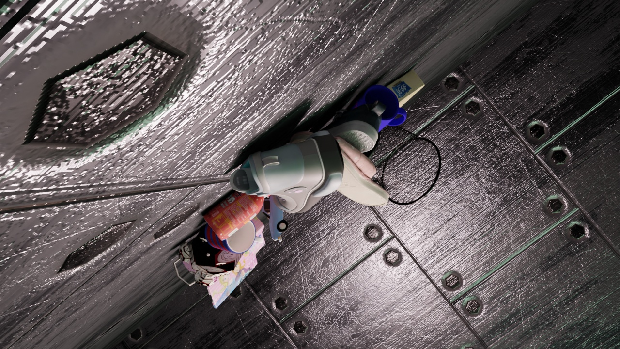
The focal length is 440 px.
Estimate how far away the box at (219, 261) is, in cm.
110.3
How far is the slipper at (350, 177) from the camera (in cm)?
83.5
